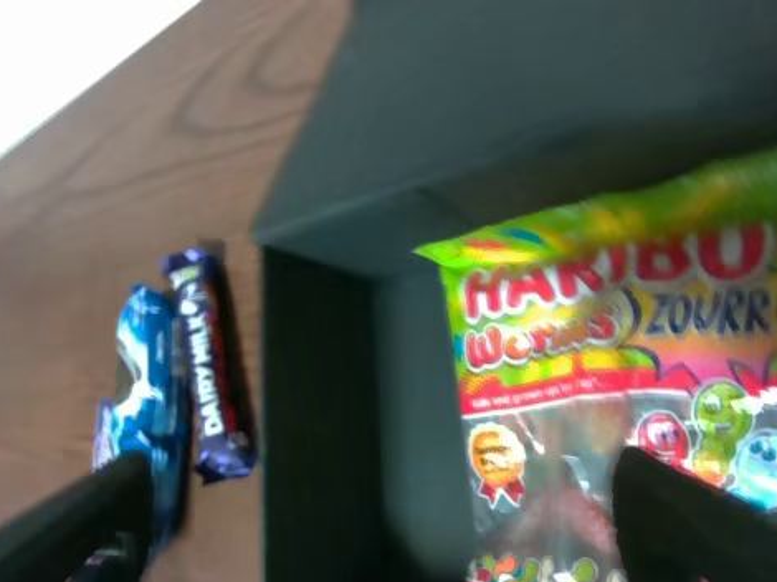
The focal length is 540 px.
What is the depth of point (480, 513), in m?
0.21
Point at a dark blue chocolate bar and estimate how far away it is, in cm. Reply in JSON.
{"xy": [224, 455], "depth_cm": 29.6}
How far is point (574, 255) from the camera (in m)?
0.20
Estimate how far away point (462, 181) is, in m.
0.17
